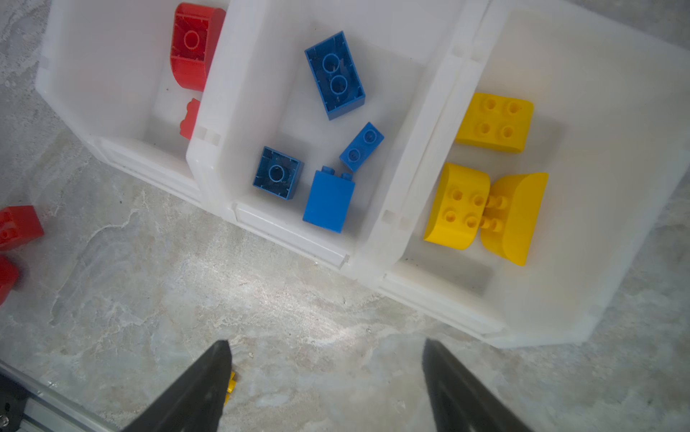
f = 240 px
Which of the small yellow plastic brick seen at (494, 126) or the blue two-stud brick seen at (279, 171) would a right-to-left scan of the image pass over first?
Answer: the small yellow plastic brick
Suppose the frame were flipped horizontally; would the blue two-stud brick seen at (279, 171) then be leftward of the small yellow plastic brick seen at (494, 126)?
Answer: no
A tight bounding box around the yellow lego seen at (511, 212) must grow to also include the blue lego seen at (329, 57). Which side edge has to be pushed outward, the left or right one?
Answer: left
If a tag for the gripper must sit beside it facing away from the yellow lego seen at (511, 212), should it go on the gripper's right or left side?
Answer: left
